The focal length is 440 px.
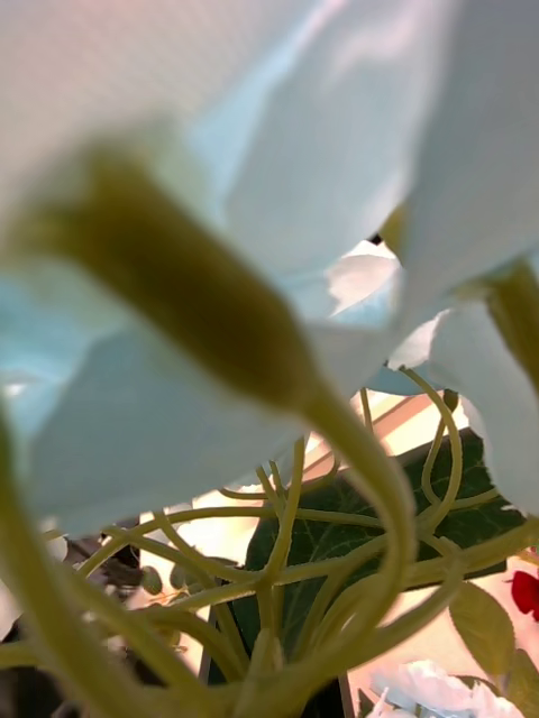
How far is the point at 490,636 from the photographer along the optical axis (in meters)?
0.340

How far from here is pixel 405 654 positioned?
37.9cm

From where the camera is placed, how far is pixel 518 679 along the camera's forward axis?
0.316 metres

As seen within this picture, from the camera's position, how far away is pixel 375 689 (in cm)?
37.5

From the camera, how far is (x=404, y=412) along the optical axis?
569mm

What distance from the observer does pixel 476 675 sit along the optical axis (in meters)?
0.340

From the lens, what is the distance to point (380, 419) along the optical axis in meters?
0.585

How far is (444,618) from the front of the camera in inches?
14.97
